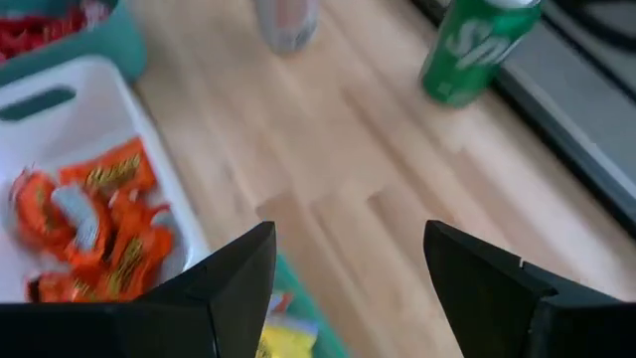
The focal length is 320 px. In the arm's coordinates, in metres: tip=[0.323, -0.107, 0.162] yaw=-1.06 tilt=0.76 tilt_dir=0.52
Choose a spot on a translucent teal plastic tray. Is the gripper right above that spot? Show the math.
Translucent teal plastic tray: at (290, 282)
Where the gripper would land: (337, 283)
Offset right in the picture ≈ -0.039 m
Offset up in the picture ≈ 0.000 m
Picture right, in the arm's axes = (cos(yaw), sin(yaw)) = (cos(-1.06), sin(-1.06)) = (0.489, -0.872)
Picture up, in the arm's axes = (-sin(yaw), cos(yaw)) = (0.872, 0.489)
Move = offset right × picture right + offset up × picture up = -0.039 × (0.489, -0.872) + 0.000 × (0.872, 0.489) = (-0.019, 0.034) m
New position = tip + move = (0.323, -0.107) + (-0.019, 0.034) = (0.304, -0.073) m
Distance to move = √((-0.019)² + 0.034²) = 0.039 m
Lined up (within 0.02 m)? 0.039 ≥ 0.02, so no
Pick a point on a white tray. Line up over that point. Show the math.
White tray: at (63, 135)
Where the gripper would land: (337, 283)
Offset right in the picture ≈ -0.244 m
Offset up in the picture ≈ 0.121 m
Picture right, in the arm's axes = (cos(yaw), sin(yaw)) = (cos(-1.06), sin(-1.06)) = (0.489, -0.872)
Picture up, in the arm's axes = (-sin(yaw), cos(yaw)) = (0.872, 0.489)
Move = offset right × picture right + offset up × picture up = -0.244 × (0.489, -0.872) + 0.121 × (0.872, 0.489) = (-0.014, 0.272) m
New position = tip + move = (0.323, -0.107) + (-0.014, 0.272) = (0.309, 0.165) m
Distance to move = √((-0.014)² + 0.272²) = 0.272 m
Lined up already (within 0.02 m)? 0.272 ≥ 0.02, so no
